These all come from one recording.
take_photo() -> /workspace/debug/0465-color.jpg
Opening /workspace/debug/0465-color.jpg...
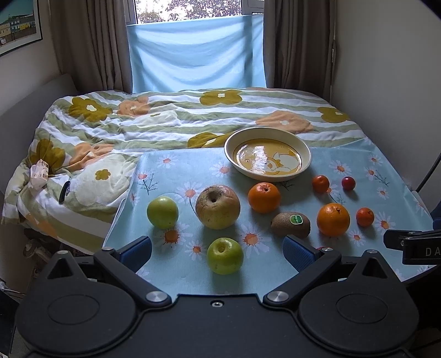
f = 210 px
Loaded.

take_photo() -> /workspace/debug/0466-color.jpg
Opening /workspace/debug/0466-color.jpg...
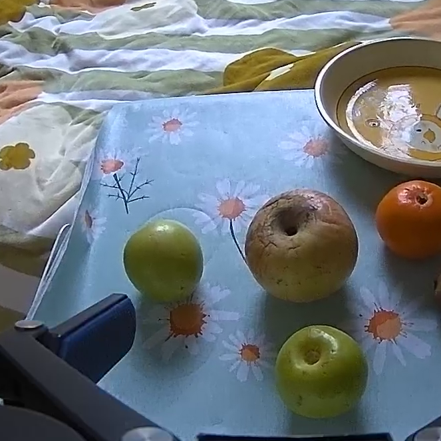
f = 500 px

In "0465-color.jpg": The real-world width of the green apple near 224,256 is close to 5.0 centimeters.
